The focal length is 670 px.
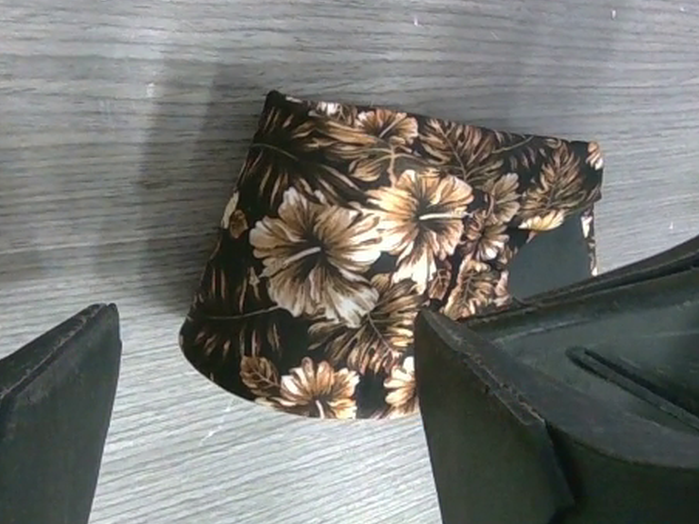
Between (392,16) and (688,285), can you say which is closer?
(688,285)

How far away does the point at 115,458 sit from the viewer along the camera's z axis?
0.608ft

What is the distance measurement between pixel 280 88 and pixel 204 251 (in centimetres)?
4.9

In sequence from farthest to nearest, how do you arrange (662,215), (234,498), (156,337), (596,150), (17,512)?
(662,215) → (596,150) → (234,498) → (156,337) → (17,512)

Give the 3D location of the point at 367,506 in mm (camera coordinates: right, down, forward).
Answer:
(6, 95, 264)

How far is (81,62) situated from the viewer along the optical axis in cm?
14.3

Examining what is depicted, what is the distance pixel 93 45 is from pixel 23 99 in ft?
0.065

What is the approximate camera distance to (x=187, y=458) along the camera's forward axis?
0.662 feet

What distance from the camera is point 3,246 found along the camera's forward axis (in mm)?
147

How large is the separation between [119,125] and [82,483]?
3.21 inches

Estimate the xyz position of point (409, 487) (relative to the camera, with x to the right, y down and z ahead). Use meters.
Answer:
(0.023, 0.091, 0.276)

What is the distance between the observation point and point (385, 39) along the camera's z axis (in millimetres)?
193

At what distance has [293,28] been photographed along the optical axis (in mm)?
174

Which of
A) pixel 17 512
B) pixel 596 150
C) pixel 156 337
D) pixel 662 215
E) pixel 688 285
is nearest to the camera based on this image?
pixel 17 512

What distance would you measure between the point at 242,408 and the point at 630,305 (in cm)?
11.4

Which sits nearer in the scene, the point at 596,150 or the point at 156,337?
the point at 156,337

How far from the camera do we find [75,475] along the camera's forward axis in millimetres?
113

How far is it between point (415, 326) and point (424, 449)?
0.141 m

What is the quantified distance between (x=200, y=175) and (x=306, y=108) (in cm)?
4.0

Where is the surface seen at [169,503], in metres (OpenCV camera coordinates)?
(-0.056, 0.075, 0.203)

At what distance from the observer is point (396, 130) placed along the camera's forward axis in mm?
159

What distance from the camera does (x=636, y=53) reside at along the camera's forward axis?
0.270 meters
